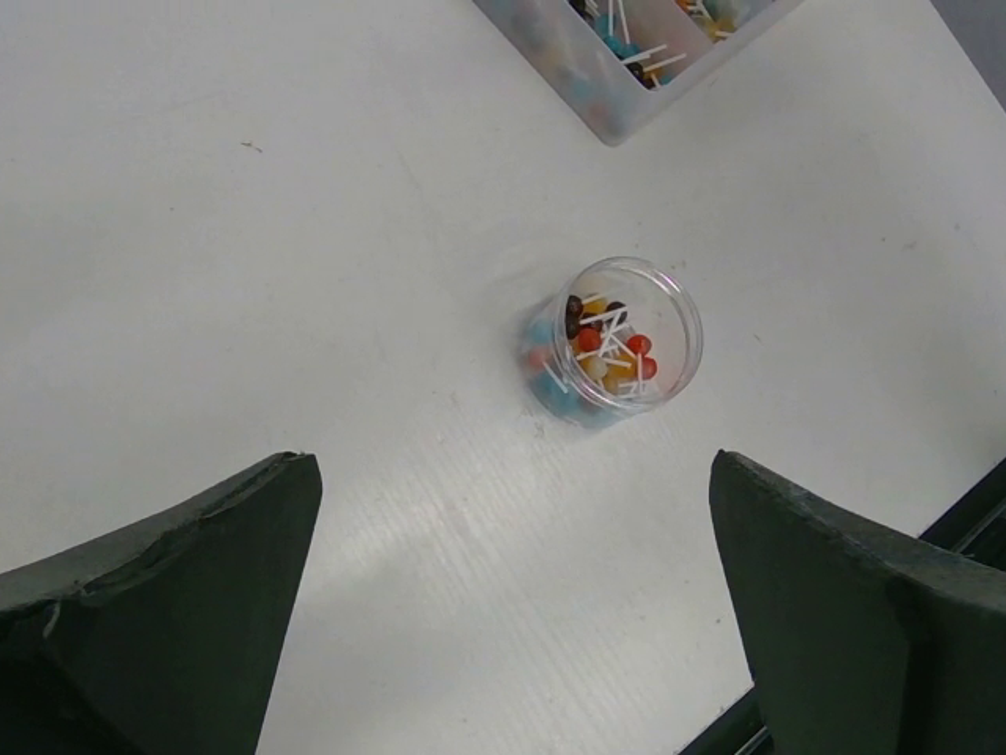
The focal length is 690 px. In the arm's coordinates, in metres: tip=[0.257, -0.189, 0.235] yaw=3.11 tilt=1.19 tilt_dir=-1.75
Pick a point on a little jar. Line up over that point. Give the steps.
Little jar: pixel (612, 342)
Going straight down, the gripper lands at: (369, 535)
Offset right in the picture ≈ 0.130 m
Offset up in the picture ≈ 0.114 m
Picture right, in the arm's axes = (cos(yaw), sin(yaw)) = (cos(3.11), sin(3.11)) = (-1.000, 0.032)
Picture up, in the arm's axes = (-sin(yaw), cos(yaw)) = (-0.032, -1.000)
Move = offset right × picture right + offset up × picture up = 0.130 × (-1.000, 0.032) + 0.114 × (-0.032, -1.000) = (-0.134, -0.110) m
Target = tip + move = (0.257, -0.189) + (-0.134, -0.110) = (0.123, -0.299) m
Length of the move = √((-0.134)² + (-0.110)²) = 0.173 m
Lined up before the move (within 0.02 m)? 0.173 ≥ 0.02, so no
